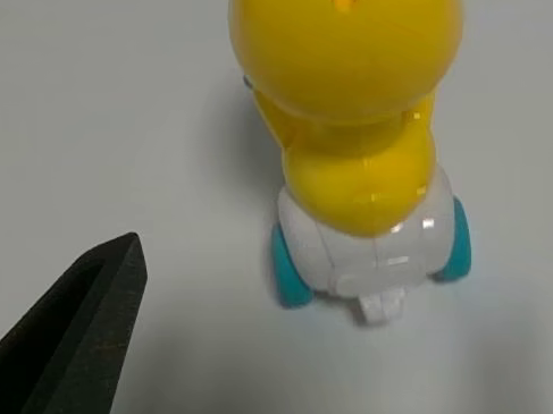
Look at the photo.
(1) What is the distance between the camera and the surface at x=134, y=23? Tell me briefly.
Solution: About 302 mm.
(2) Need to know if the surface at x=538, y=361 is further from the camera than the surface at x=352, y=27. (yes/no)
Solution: yes
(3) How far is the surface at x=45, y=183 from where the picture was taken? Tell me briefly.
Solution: Somewhere near 267 mm.
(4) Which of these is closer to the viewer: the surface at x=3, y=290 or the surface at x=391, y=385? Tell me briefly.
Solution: The surface at x=391, y=385 is nearer.
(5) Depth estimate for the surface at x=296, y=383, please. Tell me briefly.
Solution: 214 mm or so.
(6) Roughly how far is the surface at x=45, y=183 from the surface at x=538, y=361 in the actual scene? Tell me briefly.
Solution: Approximately 175 mm.
